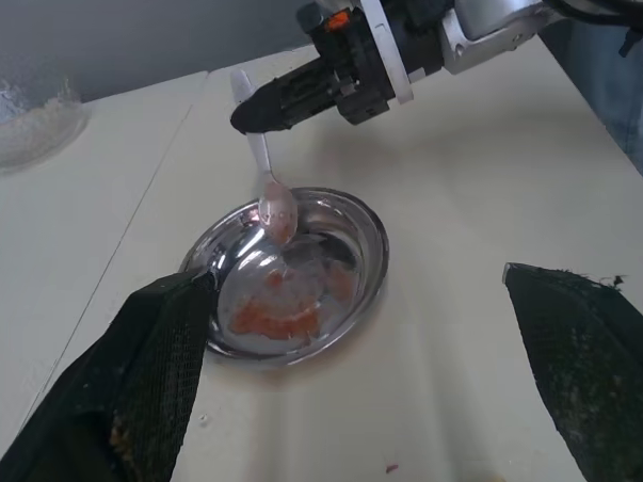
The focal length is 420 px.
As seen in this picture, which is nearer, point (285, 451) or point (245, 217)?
point (285, 451)

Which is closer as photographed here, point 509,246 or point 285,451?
point 285,451

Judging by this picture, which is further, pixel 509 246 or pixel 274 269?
pixel 274 269

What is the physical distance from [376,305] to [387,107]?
12.1cm

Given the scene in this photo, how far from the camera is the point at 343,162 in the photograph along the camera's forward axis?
35.5 cm

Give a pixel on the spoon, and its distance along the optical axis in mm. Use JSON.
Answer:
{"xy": [270, 191], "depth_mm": 305}

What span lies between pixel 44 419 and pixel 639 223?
0.289 m

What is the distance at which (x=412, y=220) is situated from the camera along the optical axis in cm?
28.7

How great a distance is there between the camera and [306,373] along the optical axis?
0.231m

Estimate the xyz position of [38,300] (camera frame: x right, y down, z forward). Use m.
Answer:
(-0.232, 0.049, 0.346)

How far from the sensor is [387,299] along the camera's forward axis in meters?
0.249

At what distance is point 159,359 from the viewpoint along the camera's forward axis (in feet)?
0.228

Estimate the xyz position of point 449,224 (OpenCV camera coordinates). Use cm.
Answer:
(8.3, -1.1, 27.5)

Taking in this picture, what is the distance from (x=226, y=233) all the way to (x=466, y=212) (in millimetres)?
166

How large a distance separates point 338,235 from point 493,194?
0.108 meters

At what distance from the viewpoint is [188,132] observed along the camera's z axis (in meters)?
0.491

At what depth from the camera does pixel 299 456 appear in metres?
0.203

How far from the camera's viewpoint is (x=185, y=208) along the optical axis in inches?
14.88
